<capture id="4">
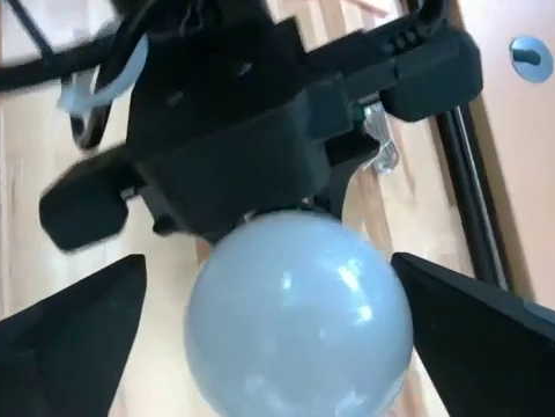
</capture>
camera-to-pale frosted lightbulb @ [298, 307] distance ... 3.4 inches.
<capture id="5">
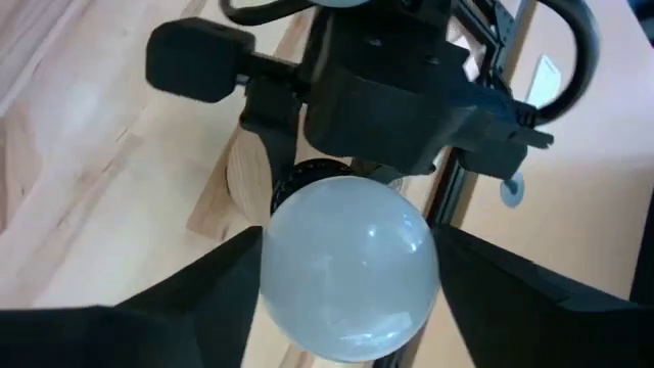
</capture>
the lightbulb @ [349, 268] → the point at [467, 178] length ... 23.0 inches.
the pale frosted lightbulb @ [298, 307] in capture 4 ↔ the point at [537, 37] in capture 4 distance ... 28.2 inches.
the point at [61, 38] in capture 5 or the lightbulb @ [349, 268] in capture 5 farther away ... The point at [61, 38] in capture 5.
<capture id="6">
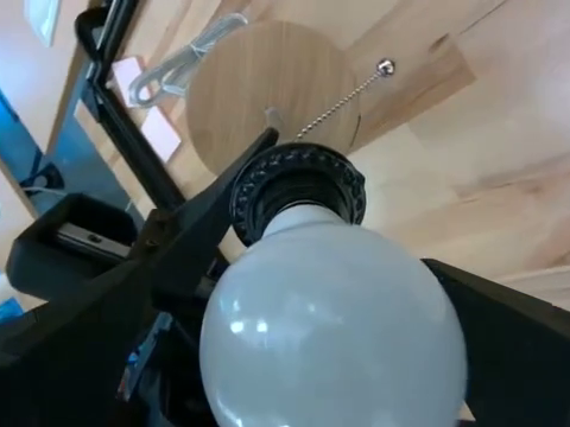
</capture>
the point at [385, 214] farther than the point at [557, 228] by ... 4.0 inches.
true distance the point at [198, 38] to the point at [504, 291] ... 19.0 inches.
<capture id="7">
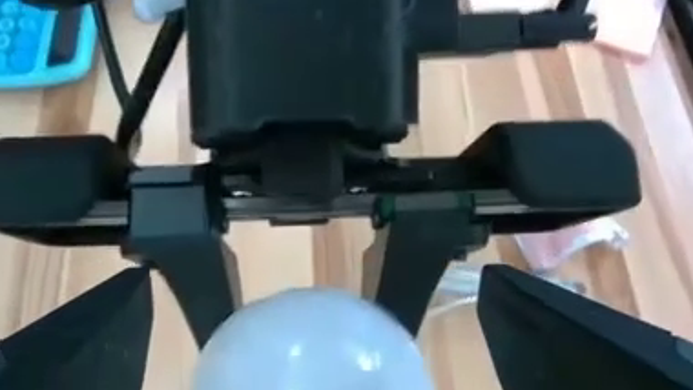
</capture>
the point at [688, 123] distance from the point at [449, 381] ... 12.1 inches.
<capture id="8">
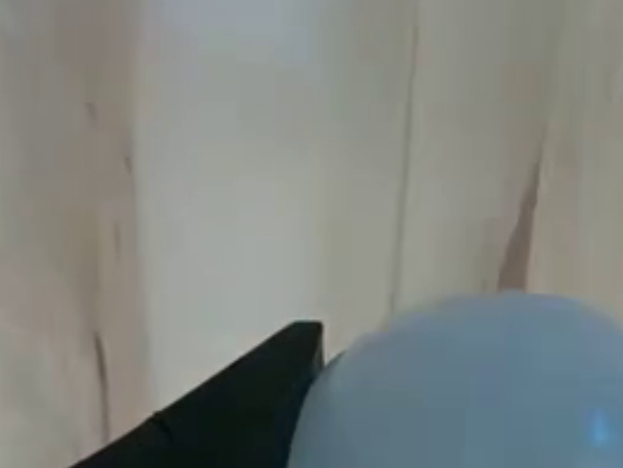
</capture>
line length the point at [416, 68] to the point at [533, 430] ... 7.6 inches.
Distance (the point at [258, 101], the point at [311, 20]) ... 1.2 inches.
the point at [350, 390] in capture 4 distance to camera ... 3.4 inches.
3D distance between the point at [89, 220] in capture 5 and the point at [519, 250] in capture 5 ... 29.1 inches.
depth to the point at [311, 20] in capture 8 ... 10.1 inches.
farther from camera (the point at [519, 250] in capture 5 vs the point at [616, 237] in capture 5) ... The point at [616, 237] in capture 5.
